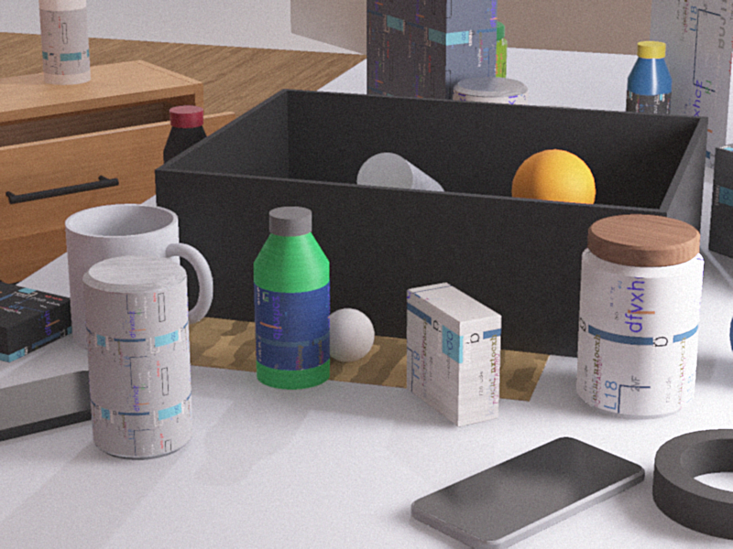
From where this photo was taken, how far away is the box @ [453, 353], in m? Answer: roughly 1.086 m
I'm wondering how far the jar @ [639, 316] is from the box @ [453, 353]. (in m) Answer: roughly 0.127 m
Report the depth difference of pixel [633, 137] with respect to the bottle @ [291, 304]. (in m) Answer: roughly 0.311 m
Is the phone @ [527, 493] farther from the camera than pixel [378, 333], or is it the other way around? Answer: pixel [378, 333]
